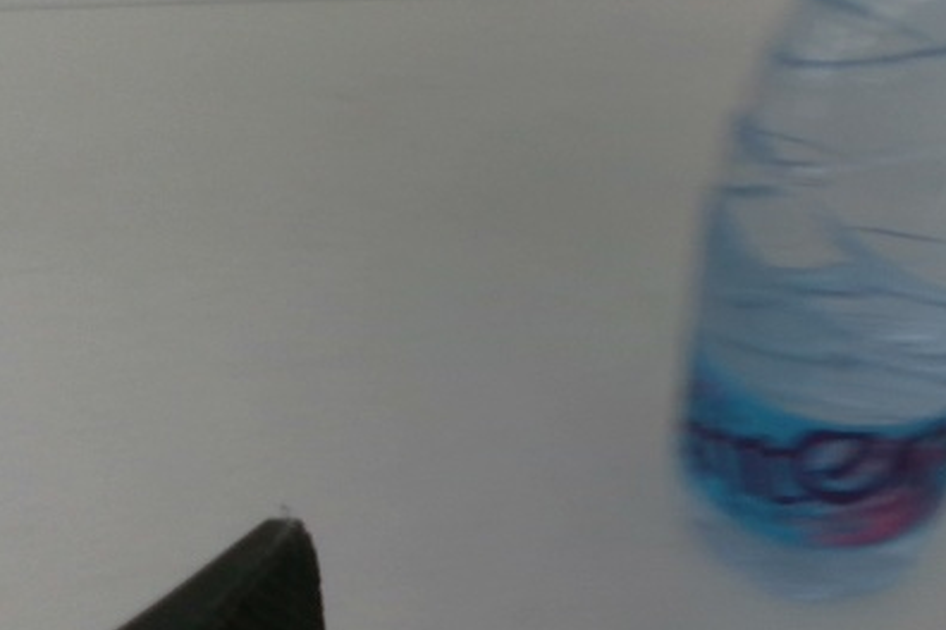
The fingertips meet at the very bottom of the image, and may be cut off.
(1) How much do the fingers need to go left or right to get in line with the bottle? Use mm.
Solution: right 40 mm
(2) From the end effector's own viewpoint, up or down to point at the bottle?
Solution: up
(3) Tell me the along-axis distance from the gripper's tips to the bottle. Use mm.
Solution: 75 mm
